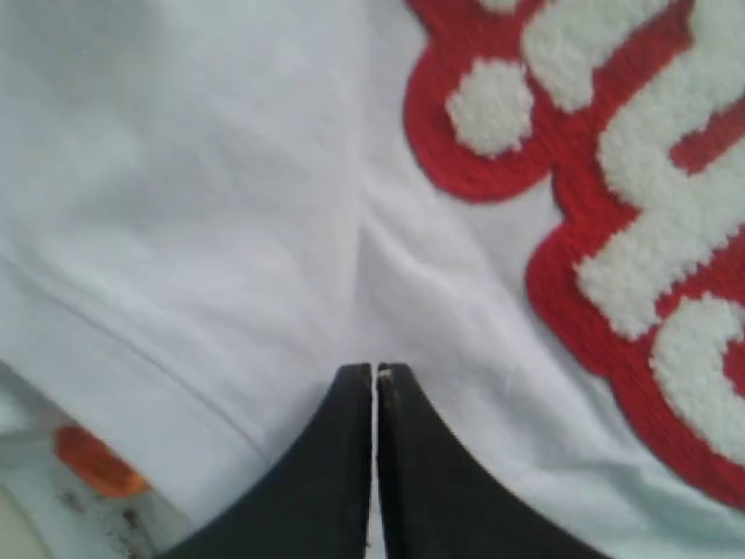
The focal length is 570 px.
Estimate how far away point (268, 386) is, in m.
0.149
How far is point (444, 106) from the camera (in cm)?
13.5
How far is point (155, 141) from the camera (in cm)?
13.8
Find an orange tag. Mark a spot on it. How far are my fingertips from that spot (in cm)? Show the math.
Where the fingertips would meet: at (377, 406), depth ≈ 12.0 cm
Orange tag: at (99, 460), depth ≈ 15.0 cm
Ahead = object depth - fingertip depth = 15.0 - 12.0 = 3.0 cm
Right of the fingertips ≈ -7.2 cm
Down from the fingertips ≈ 2.2 cm
Straight-line distance = √(ahead² + right² + down²) = √(3.0² + (-7.2)² + 2.2²) = 8.1 cm
